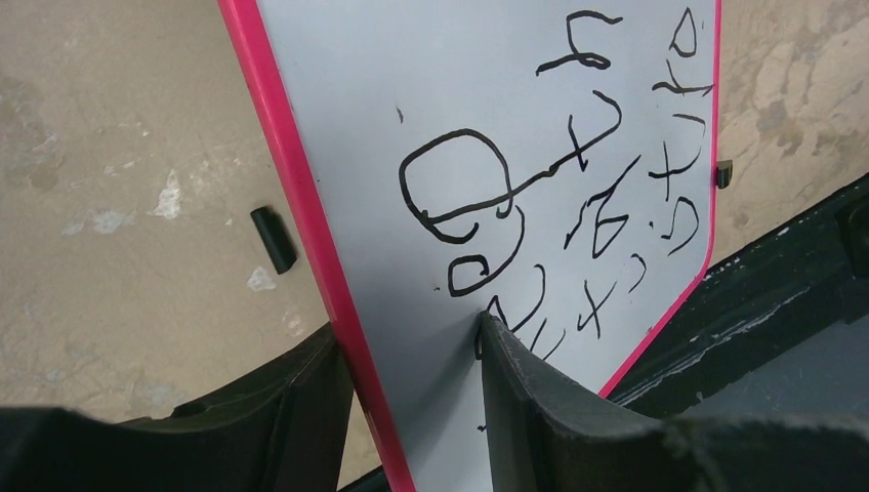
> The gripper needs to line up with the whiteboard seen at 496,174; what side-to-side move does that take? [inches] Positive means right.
1.0
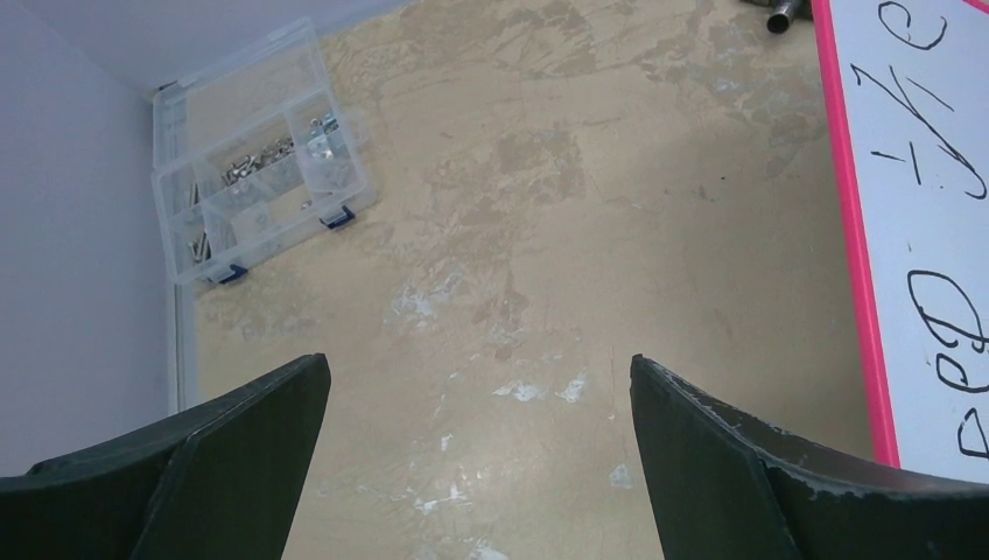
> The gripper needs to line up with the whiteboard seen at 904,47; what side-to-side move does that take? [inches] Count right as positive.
8.7
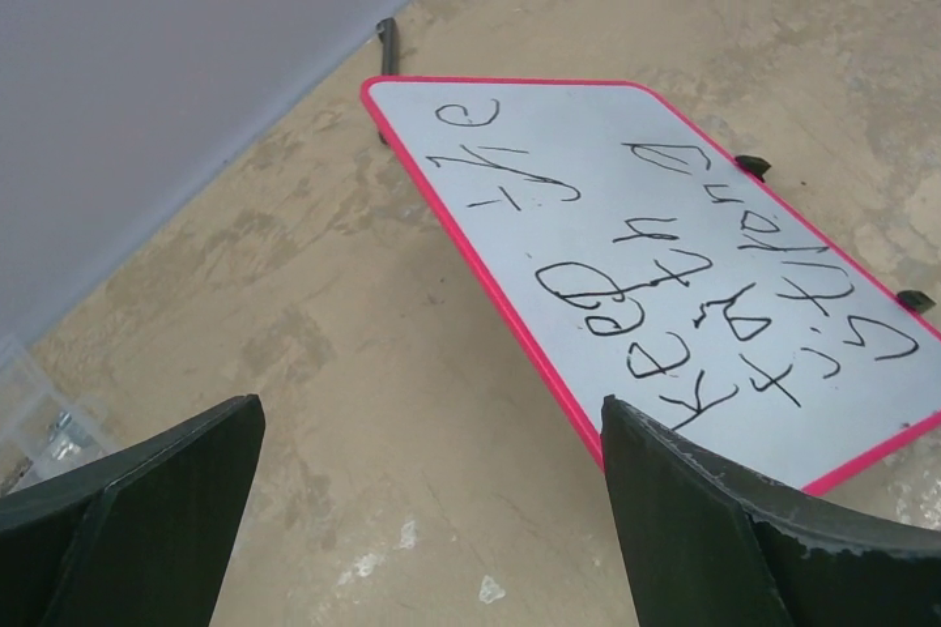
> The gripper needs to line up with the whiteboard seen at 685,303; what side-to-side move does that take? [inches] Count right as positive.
5.2
